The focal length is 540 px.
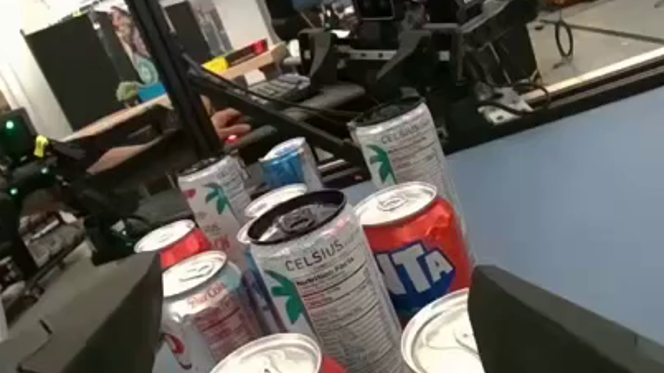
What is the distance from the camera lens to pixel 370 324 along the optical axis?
0.927ft

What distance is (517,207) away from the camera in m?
0.55

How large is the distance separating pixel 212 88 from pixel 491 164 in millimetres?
387

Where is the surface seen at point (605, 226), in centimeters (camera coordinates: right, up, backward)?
(22.1, -3.3, -46.0)

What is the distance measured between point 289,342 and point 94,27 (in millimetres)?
3685

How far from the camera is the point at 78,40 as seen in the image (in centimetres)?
342.1

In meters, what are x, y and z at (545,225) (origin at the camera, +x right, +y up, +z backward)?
(0.187, -0.035, -0.496)

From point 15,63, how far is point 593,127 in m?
4.72

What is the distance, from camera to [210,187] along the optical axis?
0.42 metres

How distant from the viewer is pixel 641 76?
2.463ft

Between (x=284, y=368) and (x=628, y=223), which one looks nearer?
(x=284, y=368)

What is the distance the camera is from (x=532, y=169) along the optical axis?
0.63 meters

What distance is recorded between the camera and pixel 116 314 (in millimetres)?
71

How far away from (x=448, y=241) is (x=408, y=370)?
140 millimetres

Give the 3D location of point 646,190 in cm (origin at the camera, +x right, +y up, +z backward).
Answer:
(27.2, -0.4, -49.6)

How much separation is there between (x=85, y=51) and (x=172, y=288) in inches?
141.27

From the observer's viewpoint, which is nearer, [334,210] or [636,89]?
[334,210]

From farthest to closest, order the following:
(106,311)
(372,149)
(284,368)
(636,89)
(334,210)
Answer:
(636,89)
(372,149)
(334,210)
(284,368)
(106,311)

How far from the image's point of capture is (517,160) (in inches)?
26.32

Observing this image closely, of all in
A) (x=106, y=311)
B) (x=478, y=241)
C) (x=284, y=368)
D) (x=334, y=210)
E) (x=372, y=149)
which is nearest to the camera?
(x=106, y=311)

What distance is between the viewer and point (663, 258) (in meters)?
0.39

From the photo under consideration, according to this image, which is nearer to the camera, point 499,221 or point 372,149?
point 372,149

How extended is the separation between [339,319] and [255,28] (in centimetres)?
454.3
